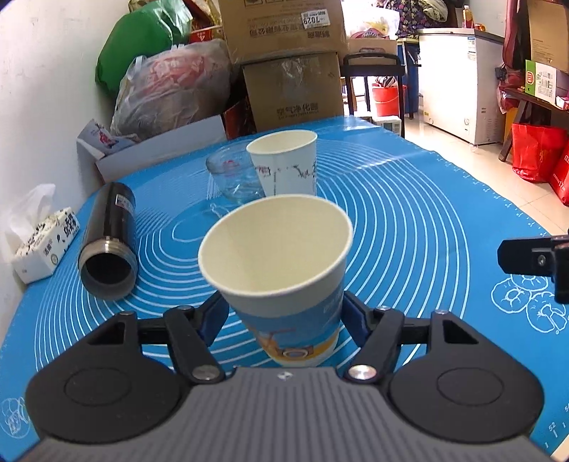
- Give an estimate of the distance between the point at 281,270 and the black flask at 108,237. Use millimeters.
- Close to 175 millimetres.
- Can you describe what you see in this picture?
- Your gripper is around a paper cup over a table with a blue patterned cloth, with a dark cylindrical flask, another cup, bags and cardboard boxes further back.
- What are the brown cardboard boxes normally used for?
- Storing or shipping things.
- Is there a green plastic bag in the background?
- Yes, there is a green bag at the back on the left.
